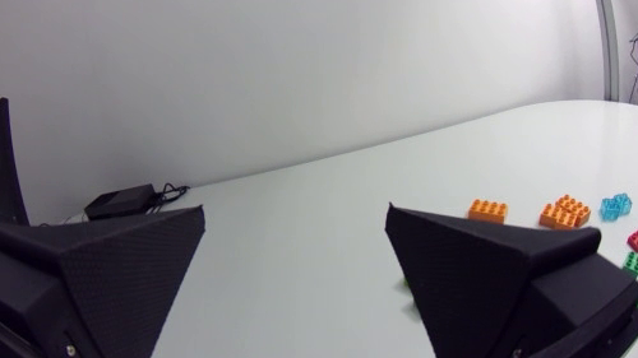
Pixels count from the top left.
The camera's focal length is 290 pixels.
Which of the surface at (167, 84) or the orange bricks near (485, 208) is the shorter distance from the camera?
=> Should be the orange bricks near (485, 208).
Camera-to-surface at (230, 186) range?
=> Somewhere near 79.5cm.
How far does the surface at (280, 300) lie from the point of view of this shot?
=> Somewhere near 37.6cm.
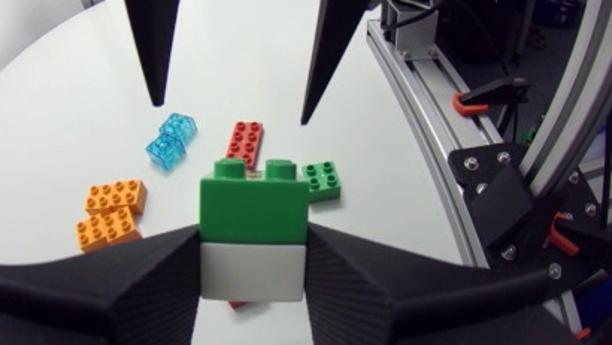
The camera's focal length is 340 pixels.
Which of the green brick near (254, 200) or the surface at (390, 254) is the shorter distance from the camera?
=> Should be the surface at (390, 254).
Camera-to-white brick near (253, 275) range?
=> Somewhere near 10.1cm.
How far does the surface at (121, 87) lie from the point of view of this shot?
=> Somewhere near 46.0cm.
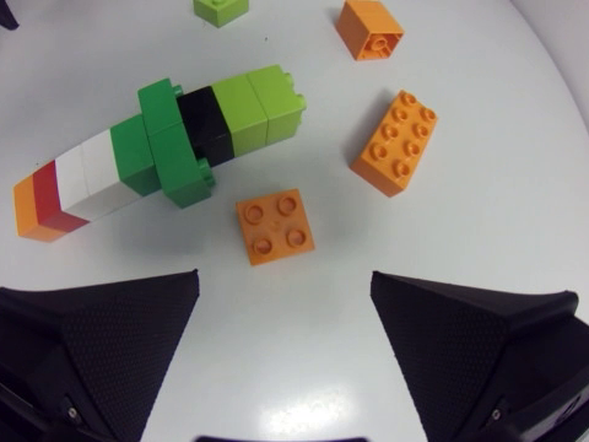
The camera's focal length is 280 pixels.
Camera-to-surface at (177, 387) range?
=> Somewhere near 12.7cm.
How far does the loose orange square brick near (276, 227) lie from the point of view of this shot?
=> Somewhere near 13.0cm.
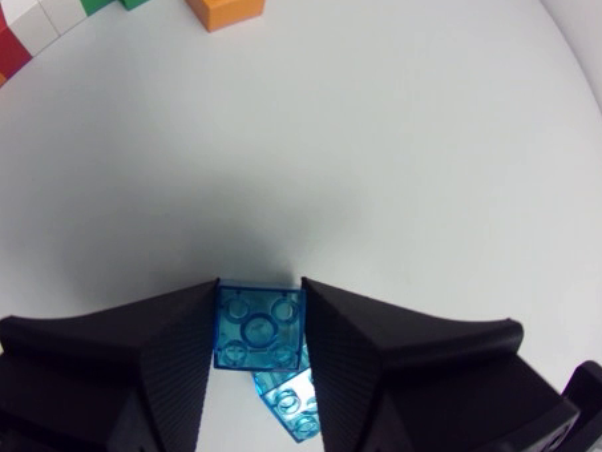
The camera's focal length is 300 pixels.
Camera-to-blue brick near (255, 322) range?
=> Somewhere near 10.6cm.
How far does the surface at (144, 259) lie from the point of view of this shot?
=> Somewhere near 10.9cm.
